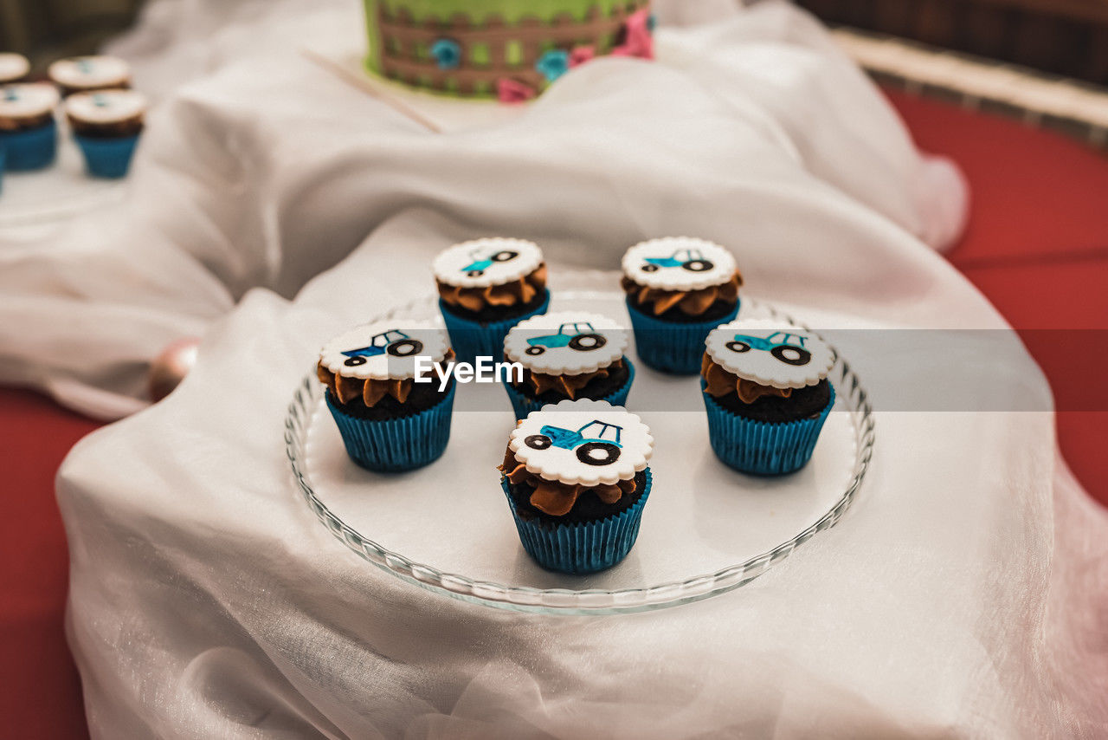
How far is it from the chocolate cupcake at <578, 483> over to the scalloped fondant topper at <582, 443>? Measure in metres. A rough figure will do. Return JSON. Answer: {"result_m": 0.03}
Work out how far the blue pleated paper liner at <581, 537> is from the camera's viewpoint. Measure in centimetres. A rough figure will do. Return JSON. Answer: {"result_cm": 64}
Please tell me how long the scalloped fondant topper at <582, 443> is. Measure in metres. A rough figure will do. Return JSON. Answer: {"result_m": 0.07}
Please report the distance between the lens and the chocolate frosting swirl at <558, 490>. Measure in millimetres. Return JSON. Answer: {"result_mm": 650}
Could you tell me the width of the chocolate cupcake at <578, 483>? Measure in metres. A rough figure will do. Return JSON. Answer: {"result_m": 0.07}
